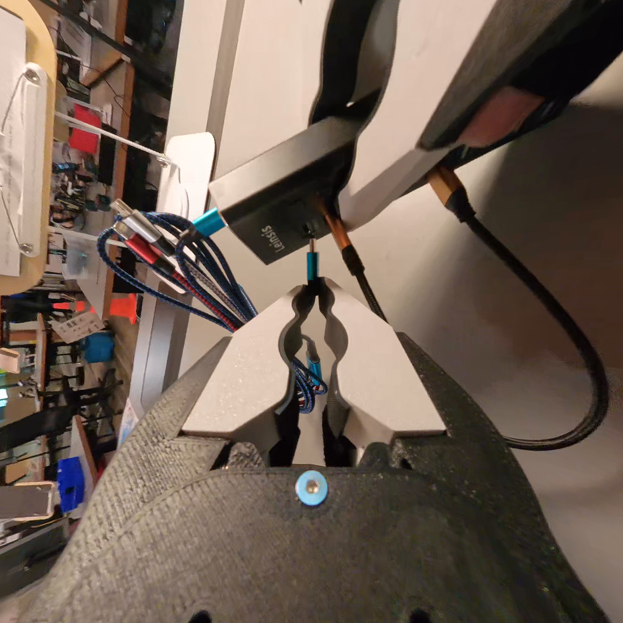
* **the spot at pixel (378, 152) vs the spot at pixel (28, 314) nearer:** the spot at pixel (378, 152)
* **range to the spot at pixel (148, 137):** 129.6 centimetres
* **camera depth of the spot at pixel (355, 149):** 9.4 centimetres
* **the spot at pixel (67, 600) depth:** 3.9 centimetres
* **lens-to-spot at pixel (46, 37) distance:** 28.7 centimetres
